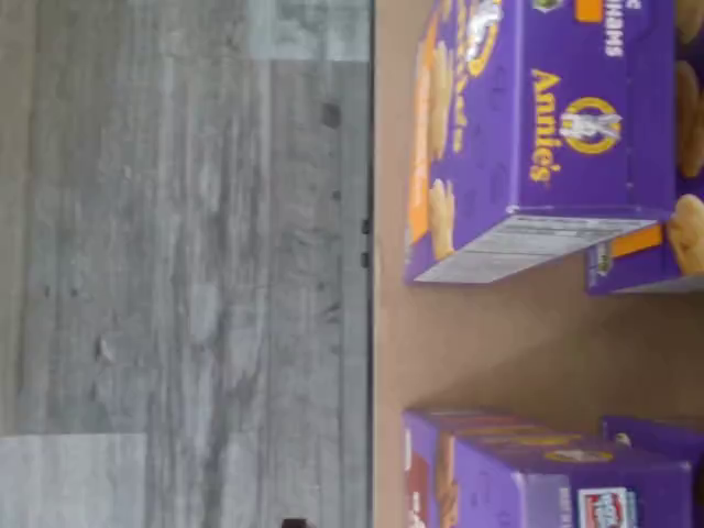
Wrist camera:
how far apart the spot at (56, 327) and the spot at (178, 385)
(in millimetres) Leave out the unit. 85
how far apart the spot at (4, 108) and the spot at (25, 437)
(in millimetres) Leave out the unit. 213
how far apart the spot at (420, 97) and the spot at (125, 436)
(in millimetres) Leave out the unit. 275
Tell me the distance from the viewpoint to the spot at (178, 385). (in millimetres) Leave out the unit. 427
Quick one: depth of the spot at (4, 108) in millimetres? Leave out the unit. 439
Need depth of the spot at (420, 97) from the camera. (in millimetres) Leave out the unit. 333
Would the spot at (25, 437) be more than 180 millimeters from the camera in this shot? yes
